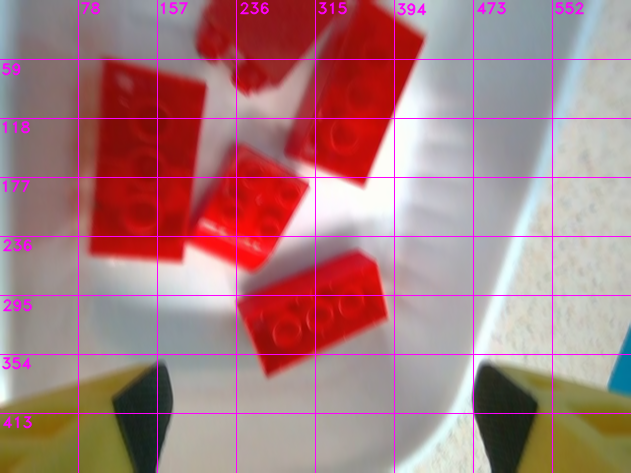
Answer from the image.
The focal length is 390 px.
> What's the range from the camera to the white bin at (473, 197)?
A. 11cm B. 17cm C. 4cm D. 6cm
B
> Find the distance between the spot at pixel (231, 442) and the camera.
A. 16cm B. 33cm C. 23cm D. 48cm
A
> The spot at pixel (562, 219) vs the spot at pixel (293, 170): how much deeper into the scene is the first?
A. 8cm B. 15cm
A
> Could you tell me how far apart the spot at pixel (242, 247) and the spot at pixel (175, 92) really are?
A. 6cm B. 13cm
A
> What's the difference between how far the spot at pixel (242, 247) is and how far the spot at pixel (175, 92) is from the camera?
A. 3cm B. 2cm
A
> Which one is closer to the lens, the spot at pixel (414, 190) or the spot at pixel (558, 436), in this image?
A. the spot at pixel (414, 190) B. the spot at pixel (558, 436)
B
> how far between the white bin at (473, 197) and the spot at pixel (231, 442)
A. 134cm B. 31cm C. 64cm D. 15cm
D
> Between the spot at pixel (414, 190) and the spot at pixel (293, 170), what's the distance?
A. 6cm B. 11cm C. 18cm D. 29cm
A
